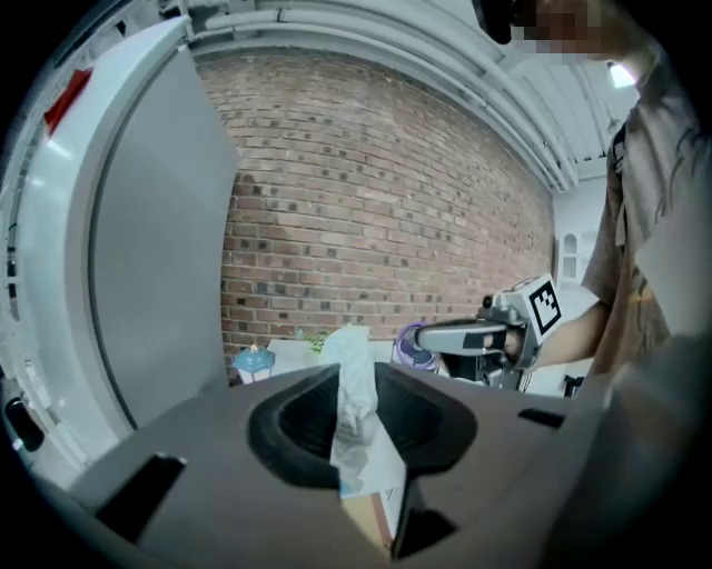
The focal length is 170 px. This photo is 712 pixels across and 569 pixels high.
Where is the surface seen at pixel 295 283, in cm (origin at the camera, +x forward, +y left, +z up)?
(67.6, 25.4, 0.0)

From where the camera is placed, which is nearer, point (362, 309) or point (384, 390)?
point (384, 390)

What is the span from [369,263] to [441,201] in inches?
21.82

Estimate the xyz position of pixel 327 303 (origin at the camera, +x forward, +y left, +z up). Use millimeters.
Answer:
(723, 126, -88)

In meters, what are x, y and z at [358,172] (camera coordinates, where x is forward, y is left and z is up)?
(0.685, -0.011, 0.509)

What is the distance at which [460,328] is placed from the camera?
0.562 feet

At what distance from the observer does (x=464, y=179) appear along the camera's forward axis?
85.7 cm

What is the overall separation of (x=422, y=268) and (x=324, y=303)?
0.521m

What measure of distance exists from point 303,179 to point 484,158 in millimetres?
1322

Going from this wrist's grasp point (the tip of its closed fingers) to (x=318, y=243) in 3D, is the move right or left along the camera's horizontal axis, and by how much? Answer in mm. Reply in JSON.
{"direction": "left", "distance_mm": 165}

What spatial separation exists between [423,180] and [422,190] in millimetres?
62

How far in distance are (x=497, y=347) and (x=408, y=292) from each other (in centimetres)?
67.8

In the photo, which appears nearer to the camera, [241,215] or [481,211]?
[241,215]

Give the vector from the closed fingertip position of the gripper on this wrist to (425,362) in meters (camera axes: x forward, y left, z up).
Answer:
(0.359, -0.205, -0.191)

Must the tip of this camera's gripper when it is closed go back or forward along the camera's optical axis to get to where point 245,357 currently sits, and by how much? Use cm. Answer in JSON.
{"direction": "forward", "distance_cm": 13.9}

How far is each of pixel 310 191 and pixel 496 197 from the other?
4.319ft

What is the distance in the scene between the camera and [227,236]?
57.5 centimetres

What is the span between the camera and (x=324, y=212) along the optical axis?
0.671 metres

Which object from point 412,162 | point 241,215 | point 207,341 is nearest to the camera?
point 207,341

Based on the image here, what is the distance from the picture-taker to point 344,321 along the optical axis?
75.3 centimetres

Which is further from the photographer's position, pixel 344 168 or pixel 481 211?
pixel 481 211

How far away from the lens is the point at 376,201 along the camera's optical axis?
0.725 meters

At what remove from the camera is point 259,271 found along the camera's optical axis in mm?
630

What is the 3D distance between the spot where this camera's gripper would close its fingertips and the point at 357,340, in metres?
0.017

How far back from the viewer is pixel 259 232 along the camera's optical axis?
61.2 centimetres

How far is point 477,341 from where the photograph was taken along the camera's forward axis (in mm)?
160

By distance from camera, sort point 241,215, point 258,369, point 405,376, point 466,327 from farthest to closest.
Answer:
point 241,215
point 258,369
point 466,327
point 405,376
